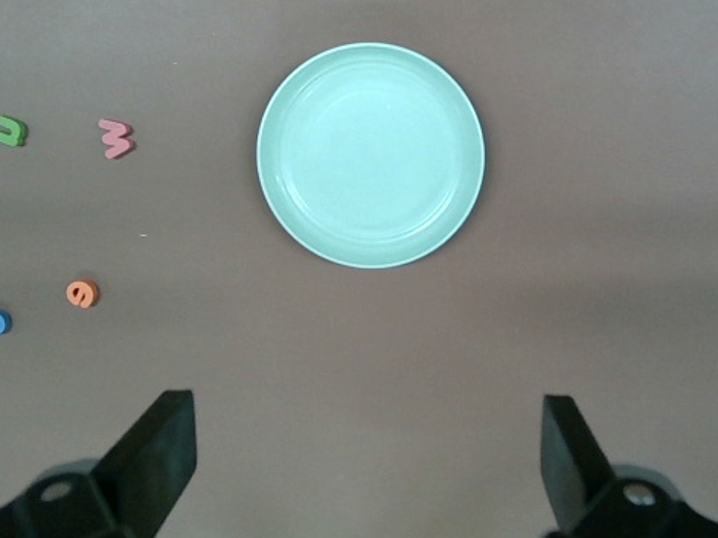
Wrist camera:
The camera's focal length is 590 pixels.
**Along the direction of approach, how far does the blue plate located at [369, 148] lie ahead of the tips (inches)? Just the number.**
14.9

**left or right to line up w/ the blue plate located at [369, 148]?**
left

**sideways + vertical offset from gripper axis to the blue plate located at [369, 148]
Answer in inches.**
left: 1.0; up: 2.2

